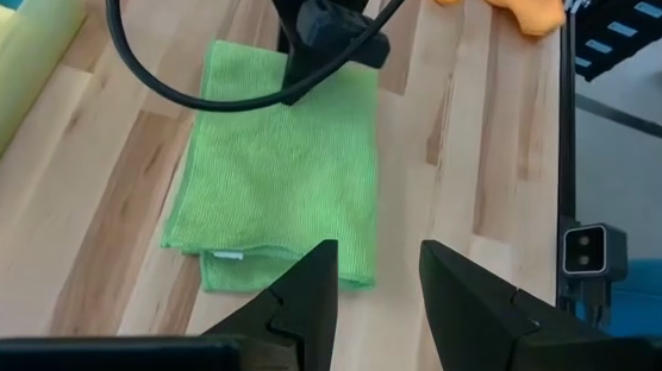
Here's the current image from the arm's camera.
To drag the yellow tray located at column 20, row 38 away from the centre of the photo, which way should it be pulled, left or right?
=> Left.
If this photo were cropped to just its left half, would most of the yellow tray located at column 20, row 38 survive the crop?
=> Yes.
